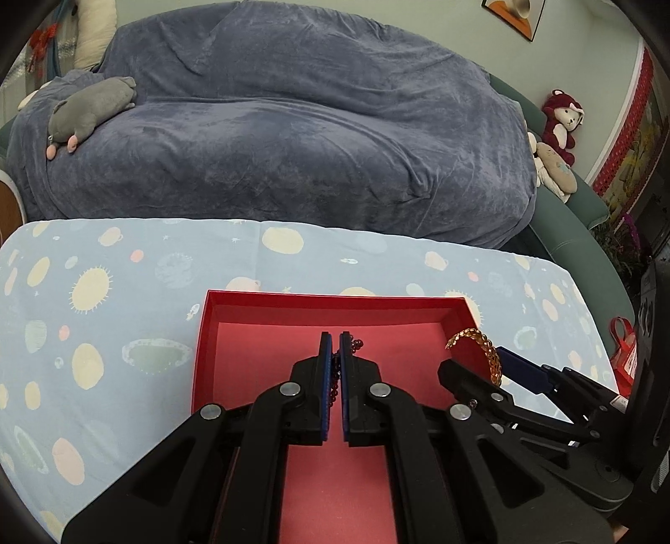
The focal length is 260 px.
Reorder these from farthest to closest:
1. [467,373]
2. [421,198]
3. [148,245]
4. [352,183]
1. [421,198]
2. [352,183]
3. [148,245]
4. [467,373]

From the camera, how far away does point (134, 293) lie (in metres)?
0.208

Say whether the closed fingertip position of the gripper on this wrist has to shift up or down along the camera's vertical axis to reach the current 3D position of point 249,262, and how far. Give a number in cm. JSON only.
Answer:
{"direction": "up", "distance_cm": 4.5}

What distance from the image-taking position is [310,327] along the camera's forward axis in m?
0.234

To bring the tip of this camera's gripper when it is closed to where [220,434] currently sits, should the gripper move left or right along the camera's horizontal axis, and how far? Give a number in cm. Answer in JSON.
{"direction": "left", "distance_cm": 3.1}

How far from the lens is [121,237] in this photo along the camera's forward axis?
0.245 m

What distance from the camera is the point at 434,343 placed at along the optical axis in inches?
9.91

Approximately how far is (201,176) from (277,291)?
0.526 m

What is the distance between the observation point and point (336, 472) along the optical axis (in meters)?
0.155

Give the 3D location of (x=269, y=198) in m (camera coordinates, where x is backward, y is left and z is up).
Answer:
(-0.692, 0.185, 0.208)

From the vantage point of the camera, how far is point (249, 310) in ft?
0.669

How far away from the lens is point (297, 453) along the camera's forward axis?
0.160 meters

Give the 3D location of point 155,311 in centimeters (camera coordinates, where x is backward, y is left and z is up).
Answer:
(-20.4, 17.5, -3.8)

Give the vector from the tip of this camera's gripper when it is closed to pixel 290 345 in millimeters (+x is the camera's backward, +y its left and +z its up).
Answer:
(-88, 40, -30)

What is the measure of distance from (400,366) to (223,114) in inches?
33.28

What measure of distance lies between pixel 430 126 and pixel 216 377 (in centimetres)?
112.4

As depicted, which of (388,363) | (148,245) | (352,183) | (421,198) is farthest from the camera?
(421,198)

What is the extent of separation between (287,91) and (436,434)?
1.068 meters

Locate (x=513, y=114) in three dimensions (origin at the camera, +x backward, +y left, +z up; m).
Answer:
(-0.897, -0.910, 0.803)

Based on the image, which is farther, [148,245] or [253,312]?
[148,245]

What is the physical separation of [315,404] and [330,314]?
0.153 m

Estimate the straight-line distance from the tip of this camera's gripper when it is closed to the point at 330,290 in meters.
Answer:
0.142

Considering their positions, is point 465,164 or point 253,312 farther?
point 465,164

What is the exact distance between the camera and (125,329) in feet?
0.597

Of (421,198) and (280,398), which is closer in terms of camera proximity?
(280,398)

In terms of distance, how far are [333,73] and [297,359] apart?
103.9 centimetres

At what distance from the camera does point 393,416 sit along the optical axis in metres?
0.063
